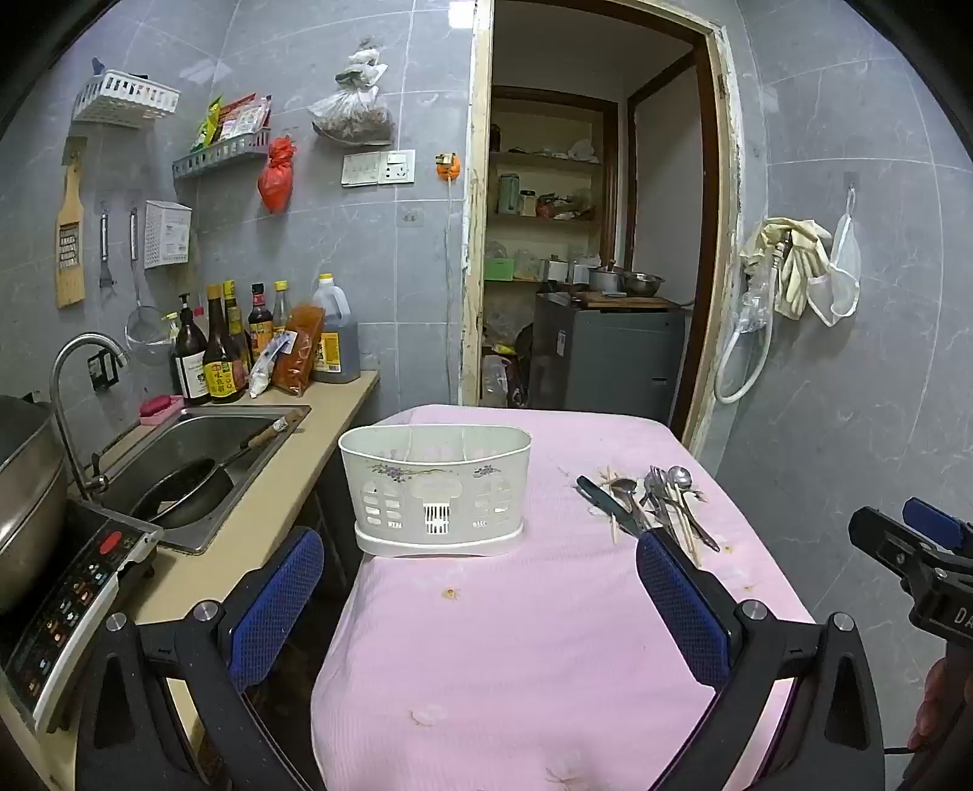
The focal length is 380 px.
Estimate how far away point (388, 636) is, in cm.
28.4
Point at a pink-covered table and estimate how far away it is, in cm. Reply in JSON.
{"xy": [517, 639], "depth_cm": 28.7}
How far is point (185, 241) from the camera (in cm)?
60.3
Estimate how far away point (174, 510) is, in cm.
38.4
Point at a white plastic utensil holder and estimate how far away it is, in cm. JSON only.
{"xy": [435, 487], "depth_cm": 34.0}
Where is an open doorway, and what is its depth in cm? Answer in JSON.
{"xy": [596, 244], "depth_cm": 195.9}
